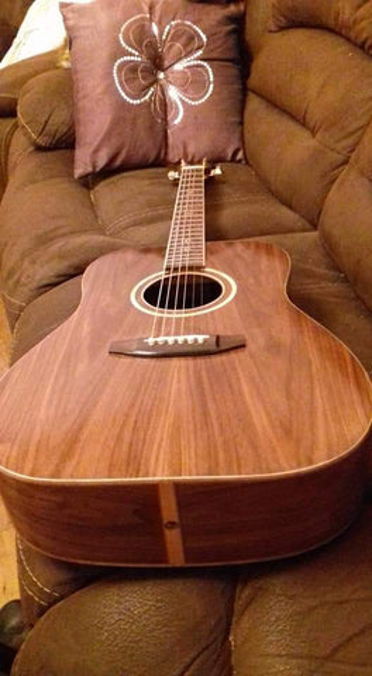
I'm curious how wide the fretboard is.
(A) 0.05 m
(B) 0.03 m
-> (A) 0.05 m
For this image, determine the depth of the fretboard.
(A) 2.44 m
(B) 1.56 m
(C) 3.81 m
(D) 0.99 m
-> (B) 1.56 m
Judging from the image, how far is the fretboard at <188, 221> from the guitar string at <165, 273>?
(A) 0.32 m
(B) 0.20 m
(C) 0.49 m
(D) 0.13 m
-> (B) 0.20 m
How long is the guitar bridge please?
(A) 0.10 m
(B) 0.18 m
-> (B) 0.18 m
